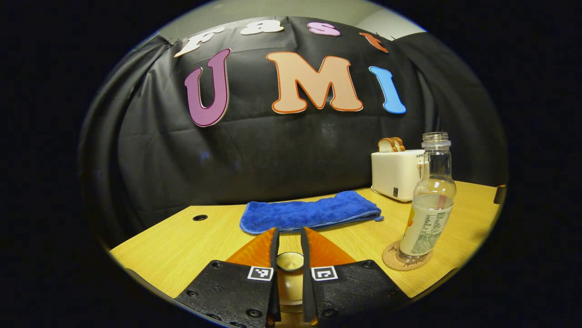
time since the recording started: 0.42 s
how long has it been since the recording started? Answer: it's been 0.42 s since the recording started.
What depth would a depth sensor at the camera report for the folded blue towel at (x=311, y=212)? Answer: The scene depth at the folded blue towel at (x=311, y=212) is 31.6 centimeters.
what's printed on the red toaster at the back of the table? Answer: the toaster is actually white, not red.
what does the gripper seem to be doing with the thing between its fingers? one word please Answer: grasping
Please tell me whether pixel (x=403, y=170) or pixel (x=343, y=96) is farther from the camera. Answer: Ranking pixel (x=403, y=170) and pixel (x=343, y=96) by depth, the farther comes out as pixel (x=343, y=96).
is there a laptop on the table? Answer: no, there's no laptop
